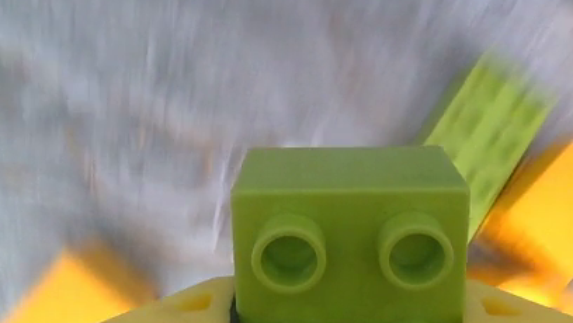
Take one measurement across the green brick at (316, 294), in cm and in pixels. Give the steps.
Real size ≈ 2.9 cm
Opposite edges: (236, 294), (464, 294)
Apparent size = 464 − 236 = 228 px
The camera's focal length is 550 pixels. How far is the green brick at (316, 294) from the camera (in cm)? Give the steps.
Distance from the camera = focal length × real size ÷ apparent size = 550 × 2.9 ÷ 228 = 7.0 cm
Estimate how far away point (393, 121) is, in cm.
20.7
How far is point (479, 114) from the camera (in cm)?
19.1
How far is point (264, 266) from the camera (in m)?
0.069
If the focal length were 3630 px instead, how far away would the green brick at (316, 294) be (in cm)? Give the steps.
Distance from the camera = focal length × real size ÷ apparent size = 3630 × 2.9 ÷ 228 = 46.2 cm
